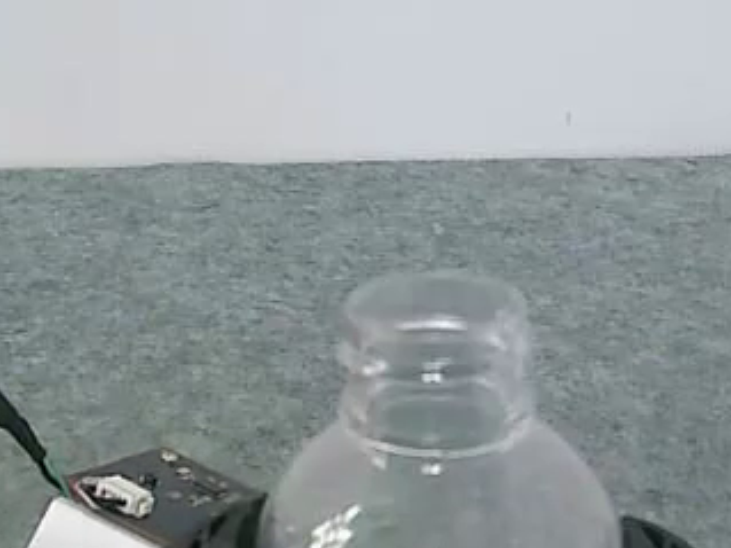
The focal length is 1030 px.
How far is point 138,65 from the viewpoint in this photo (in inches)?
20.58

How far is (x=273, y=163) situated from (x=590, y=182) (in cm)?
18.0

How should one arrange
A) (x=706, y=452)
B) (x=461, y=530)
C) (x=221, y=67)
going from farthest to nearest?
(x=221, y=67) > (x=706, y=452) > (x=461, y=530)

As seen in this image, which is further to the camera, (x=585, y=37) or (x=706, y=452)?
(x=585, y=37)

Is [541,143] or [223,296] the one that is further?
[541,143]

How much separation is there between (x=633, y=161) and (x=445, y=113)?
0.417ft

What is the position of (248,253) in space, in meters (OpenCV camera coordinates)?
(-0.055, -0.009, 0.498)

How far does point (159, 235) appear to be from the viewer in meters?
0.501

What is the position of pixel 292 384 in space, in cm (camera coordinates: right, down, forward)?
(-3.0, 4.5, 42.4)

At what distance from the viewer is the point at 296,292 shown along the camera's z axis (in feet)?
1.561

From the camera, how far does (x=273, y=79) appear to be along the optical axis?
21.43 inches

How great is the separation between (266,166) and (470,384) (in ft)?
1.516

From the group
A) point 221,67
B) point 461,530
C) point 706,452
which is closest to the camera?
point 461,530

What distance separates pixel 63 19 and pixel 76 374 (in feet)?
0.588

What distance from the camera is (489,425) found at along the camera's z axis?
0.113 meters

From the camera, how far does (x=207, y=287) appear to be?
472 millimetres

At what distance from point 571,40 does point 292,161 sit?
16.8cm

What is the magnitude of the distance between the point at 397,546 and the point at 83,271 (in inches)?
15.19

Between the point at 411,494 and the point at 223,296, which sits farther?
the point at 223,296

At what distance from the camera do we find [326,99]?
557 millimetres

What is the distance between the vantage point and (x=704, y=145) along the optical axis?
63.7cm

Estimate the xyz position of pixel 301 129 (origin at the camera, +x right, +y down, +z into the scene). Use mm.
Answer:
(-34, -77, 565)

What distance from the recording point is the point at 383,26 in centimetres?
54.2
